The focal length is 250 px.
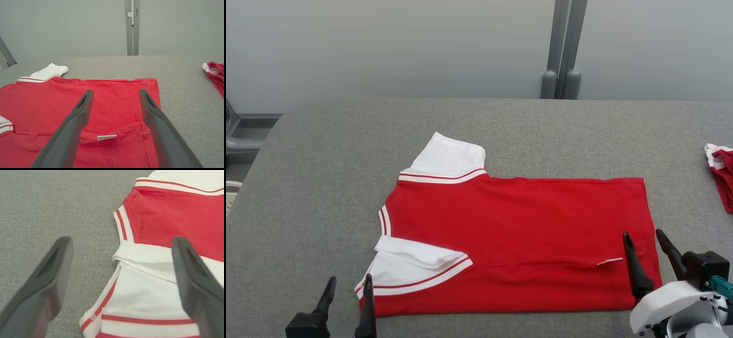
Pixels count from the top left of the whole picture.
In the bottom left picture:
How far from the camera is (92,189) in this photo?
332mm

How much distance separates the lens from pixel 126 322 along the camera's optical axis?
0.608 ft

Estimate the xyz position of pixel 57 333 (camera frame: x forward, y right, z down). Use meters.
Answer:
(0.196, -0.041, 0.060)

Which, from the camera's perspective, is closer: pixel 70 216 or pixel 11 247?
pixel 11 247

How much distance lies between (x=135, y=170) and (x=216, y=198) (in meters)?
0.134

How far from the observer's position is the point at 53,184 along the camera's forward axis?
343 millimetres

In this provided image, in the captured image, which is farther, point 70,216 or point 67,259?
point 70,216

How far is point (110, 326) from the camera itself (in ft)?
0.601

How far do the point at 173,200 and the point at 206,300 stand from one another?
9.76 inches

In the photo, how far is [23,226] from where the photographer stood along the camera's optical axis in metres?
0.274

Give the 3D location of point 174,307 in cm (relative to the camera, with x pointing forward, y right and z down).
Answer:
(18.9, 4.7, 4.0)

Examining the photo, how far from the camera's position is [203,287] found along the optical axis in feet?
0.254

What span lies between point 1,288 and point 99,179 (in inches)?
8.31

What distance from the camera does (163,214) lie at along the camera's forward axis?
0.891 ft

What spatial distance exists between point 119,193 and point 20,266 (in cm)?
16.3

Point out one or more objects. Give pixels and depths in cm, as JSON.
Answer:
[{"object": "folded sleeve", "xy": [124, 247], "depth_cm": 23.5}]

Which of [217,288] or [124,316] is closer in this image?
[217,288]

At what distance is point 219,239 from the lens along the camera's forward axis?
257mm
